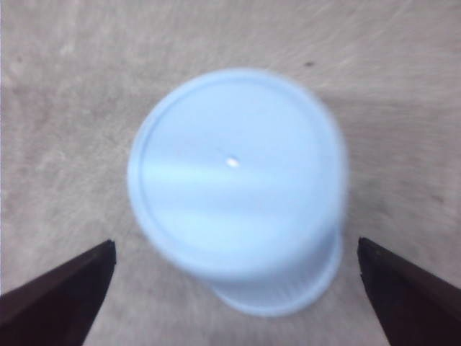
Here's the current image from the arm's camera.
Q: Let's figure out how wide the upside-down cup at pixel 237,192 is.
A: 2.2 inches
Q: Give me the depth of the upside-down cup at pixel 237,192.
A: 3.1 inches
